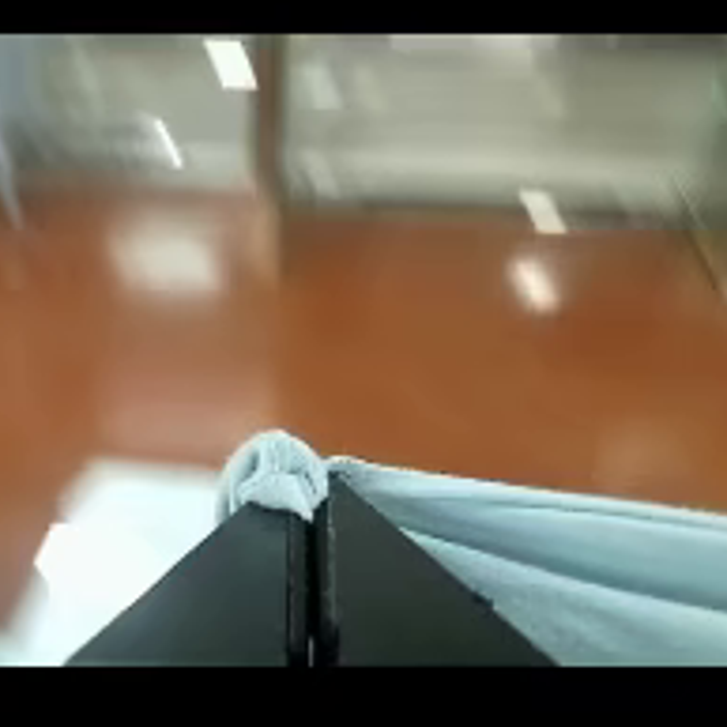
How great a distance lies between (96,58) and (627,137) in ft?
1.826

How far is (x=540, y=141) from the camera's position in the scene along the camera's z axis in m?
0.959

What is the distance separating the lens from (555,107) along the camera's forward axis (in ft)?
3.074

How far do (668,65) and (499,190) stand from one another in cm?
20.4

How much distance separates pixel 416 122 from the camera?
0.950 metres

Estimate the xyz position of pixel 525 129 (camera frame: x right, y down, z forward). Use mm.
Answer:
(169, -244, 952)

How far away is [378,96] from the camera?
0.933 metres

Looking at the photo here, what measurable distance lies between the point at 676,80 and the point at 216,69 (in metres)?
0.463

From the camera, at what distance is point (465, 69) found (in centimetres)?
91.7

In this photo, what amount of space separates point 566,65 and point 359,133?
0.218 m

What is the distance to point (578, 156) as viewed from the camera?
966 mm

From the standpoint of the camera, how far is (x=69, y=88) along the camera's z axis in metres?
0.944

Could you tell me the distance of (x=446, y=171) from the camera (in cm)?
98.1

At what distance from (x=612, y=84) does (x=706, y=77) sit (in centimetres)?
9.0

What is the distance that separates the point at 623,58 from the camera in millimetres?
906

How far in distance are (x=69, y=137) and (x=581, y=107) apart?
0.545m

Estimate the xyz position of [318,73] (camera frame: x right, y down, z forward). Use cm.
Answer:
(-4.6, -29.5, 92.0)

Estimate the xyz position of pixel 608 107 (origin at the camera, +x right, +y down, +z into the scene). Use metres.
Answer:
(0.249, -0.262, 0.935)
